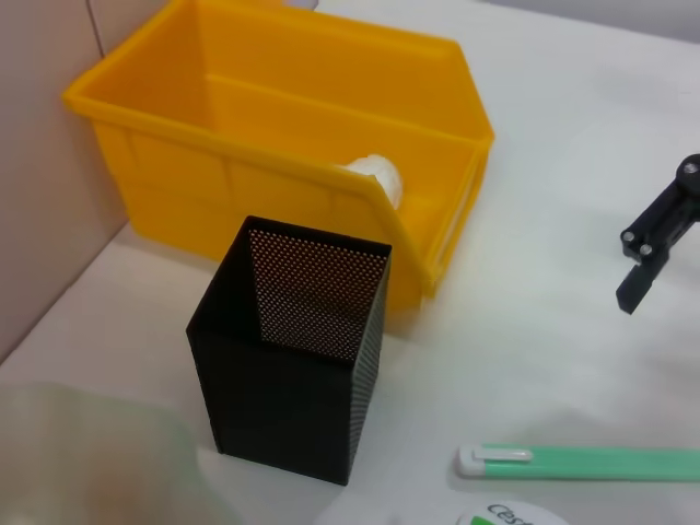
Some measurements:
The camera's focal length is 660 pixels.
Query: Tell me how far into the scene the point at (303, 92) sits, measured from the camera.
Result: 46.1 cm
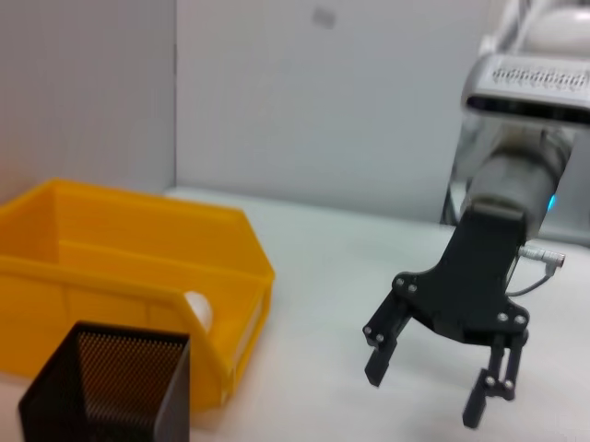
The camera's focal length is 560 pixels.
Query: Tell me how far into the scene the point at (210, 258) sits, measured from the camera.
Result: 50.8 cm
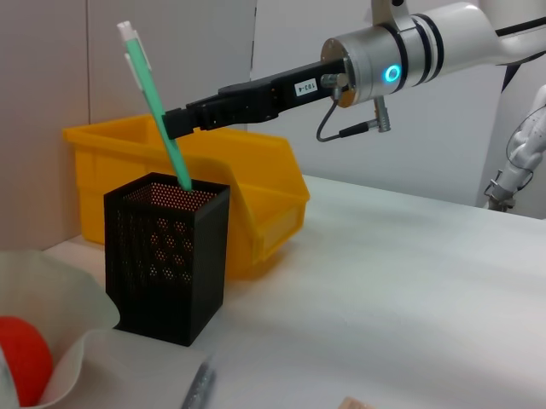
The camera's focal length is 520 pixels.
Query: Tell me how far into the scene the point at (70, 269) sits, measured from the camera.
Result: 38.8 cm
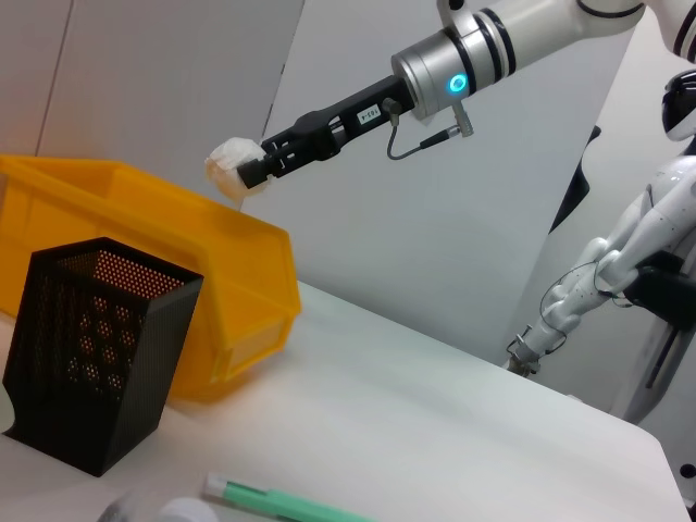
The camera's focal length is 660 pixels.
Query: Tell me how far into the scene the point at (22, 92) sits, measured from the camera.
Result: 49.7 cm
